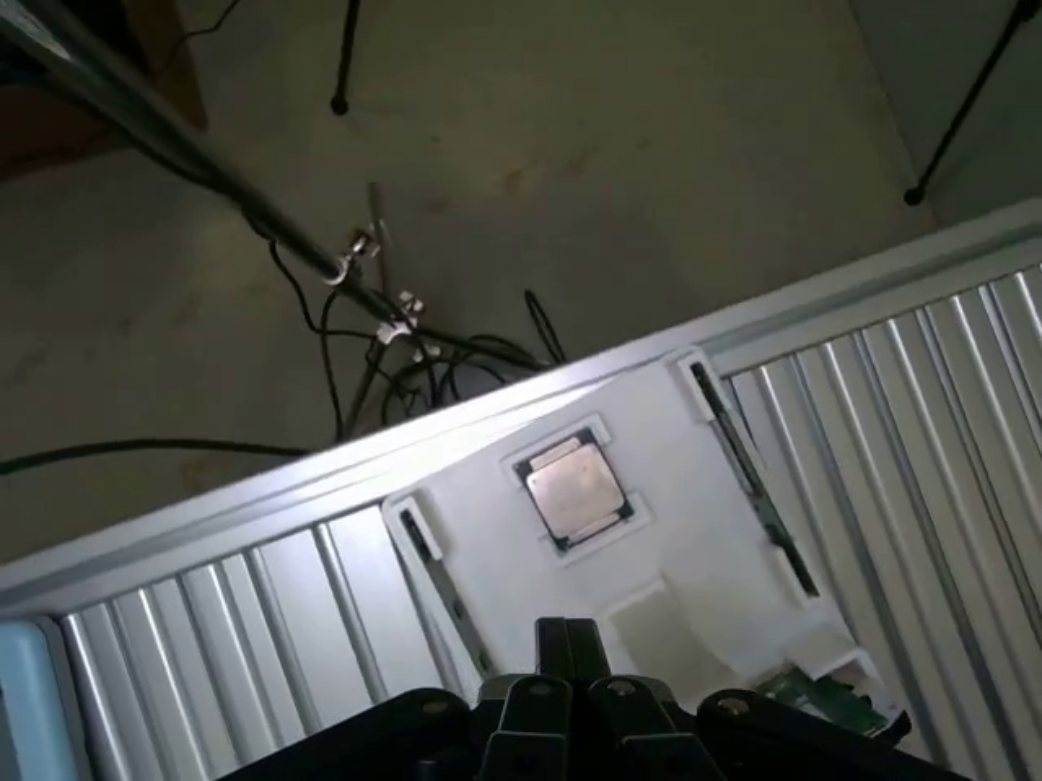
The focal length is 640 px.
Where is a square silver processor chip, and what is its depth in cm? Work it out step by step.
Pixel: (577, 495)
Endpoints: (552, 448), (597, 533)
Span in the image = sqrt((597 - 552)**2 + (533 - 448)**2) = 96 px
True span ~ 5.0 cm
Distance = focal length * true span / span in the image = 640 * 5.0 / 96 = 33.3 cm
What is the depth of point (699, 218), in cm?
123.4
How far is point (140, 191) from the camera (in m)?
1.236
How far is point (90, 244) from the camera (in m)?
1.225
